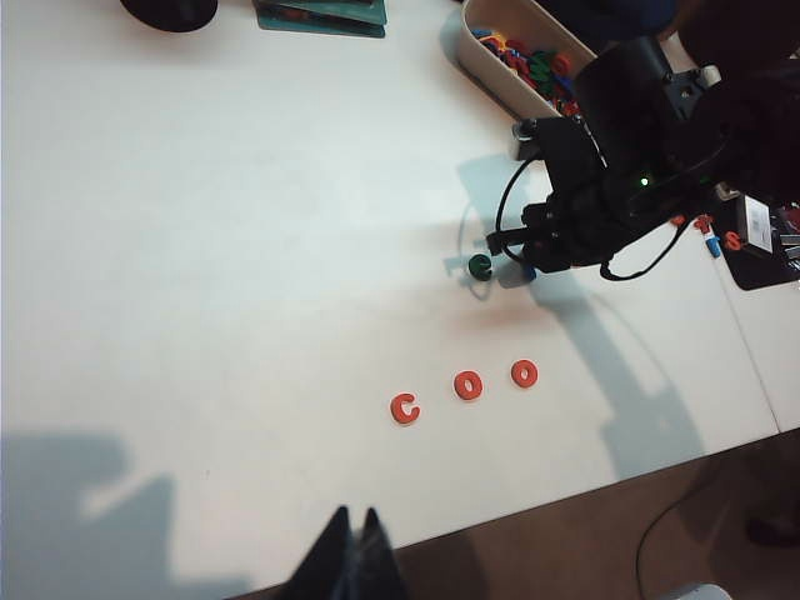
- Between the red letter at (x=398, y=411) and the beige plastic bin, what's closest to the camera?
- the red letter
